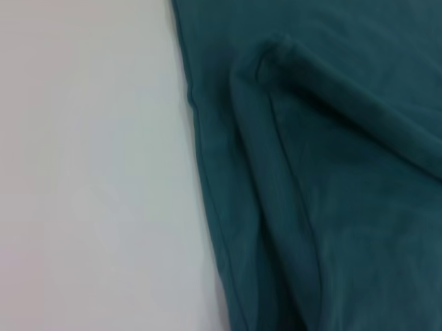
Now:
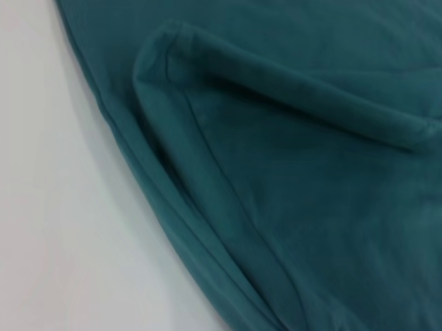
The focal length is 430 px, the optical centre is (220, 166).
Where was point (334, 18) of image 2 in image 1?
[399, 54]
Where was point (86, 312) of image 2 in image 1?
[169, 262]
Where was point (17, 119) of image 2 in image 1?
[129, 88]
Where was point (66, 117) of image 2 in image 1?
[168, 95]
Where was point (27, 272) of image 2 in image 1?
[126, 218]
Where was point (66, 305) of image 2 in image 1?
[154, 253]
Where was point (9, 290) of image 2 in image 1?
[110, 230]
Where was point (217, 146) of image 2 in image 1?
[289, 145]
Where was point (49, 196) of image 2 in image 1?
[149, 159]
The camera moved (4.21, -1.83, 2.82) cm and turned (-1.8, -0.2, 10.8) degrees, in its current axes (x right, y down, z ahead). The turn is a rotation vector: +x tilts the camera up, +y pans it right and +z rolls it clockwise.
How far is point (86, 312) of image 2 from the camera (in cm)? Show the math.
Match in image 1: (169, 262)
Lens distortion: small
Without the rotation = (169, 262) rotated by (1.8, 0.2, -10.8) degrees = (188, 256)
Shift in x = 188 - 86 = 102 px
Pixels from centre = 188 - 220 = -32 px
Depth = (focal length * move right - pixels from centre * move ahead) / shift = (430 * 4.21 - (-32) * 2.82) / 102 = (1810.3 - (-90.24)) / 102 = 1900.54 / 102 = 18.6 cm
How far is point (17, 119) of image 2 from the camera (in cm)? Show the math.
Match in image 1: (129, 88)
Lens distortion: small
Without the rotation = (129, 88) rotated by (1.8, 0.2, -10.8) degrees = (116, 93)
Shift in x = 116 - 17 = 99 px
Pixels from centre = 116 - 220 = -104 px
Depth = (focal length * move right - pixels from centre * move ahead) / shift = (430 * 4.21 - (-104) * 2.82) / 99 = (1810.3 - (-293.28)) / 99 = 2103.58 / 99 = 21.2 cm
